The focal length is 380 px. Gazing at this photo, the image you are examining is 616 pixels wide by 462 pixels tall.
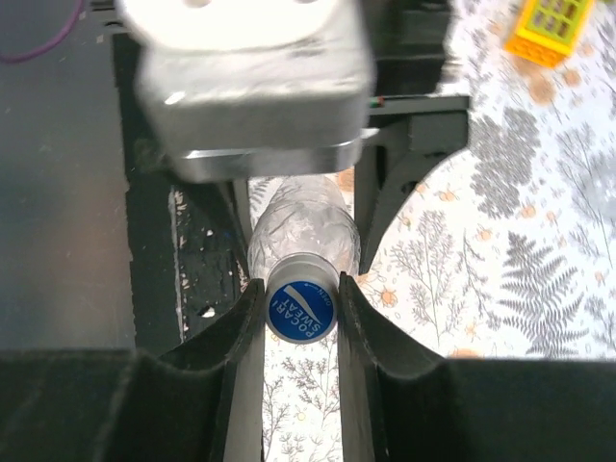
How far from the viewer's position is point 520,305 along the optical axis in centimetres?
43.2

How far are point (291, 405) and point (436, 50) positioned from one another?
1.412 feet

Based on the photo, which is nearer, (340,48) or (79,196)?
(340,48)

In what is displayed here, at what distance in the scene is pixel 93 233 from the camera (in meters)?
0.437

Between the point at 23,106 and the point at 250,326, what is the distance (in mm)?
505

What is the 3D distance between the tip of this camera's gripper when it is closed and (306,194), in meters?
0.070

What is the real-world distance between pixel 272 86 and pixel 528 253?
17.93 inches

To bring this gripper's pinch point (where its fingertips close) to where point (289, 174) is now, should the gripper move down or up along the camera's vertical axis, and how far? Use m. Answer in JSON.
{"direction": "up", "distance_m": 0.032}

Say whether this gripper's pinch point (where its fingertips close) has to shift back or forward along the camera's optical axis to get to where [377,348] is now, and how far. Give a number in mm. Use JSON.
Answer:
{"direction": "back", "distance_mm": 71}

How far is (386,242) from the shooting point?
1.425ft

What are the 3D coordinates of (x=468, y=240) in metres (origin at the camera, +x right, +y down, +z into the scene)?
(0.184, 0.006, 0.434)

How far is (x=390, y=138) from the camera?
0.142 meters

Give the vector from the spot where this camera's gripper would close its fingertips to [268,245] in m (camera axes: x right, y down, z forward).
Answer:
(-0.018, -0.014, 0.034)

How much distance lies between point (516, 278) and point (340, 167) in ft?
1.400

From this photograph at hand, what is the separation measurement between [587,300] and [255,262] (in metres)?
0.430

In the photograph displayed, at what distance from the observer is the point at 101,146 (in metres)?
0.439

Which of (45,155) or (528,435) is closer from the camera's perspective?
(528,435)

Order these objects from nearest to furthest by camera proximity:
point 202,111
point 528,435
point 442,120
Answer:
point 528,435, point 202,111, point 442,120

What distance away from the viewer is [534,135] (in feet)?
1.434

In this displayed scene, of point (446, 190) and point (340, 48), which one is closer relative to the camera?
point (340, 48)

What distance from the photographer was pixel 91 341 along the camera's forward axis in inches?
17.11

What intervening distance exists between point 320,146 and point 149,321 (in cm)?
42.1

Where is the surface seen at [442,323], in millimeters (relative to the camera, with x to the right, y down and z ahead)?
(153, 102, 432)

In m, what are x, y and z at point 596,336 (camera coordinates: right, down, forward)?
(0.332, 0.117, 0.431)

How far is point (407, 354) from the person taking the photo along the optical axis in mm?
74

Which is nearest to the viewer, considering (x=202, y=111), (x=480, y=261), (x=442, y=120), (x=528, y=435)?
(x=528, y=435)

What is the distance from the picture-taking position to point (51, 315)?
0.435m
